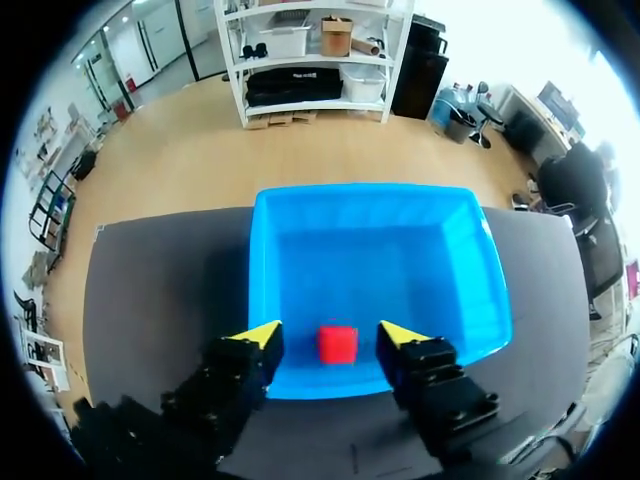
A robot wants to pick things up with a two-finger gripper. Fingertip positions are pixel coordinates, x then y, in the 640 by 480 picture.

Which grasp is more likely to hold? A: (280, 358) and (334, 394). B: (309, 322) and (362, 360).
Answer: B

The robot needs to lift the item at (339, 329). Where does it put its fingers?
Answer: [[305, 343], [363, 343]]

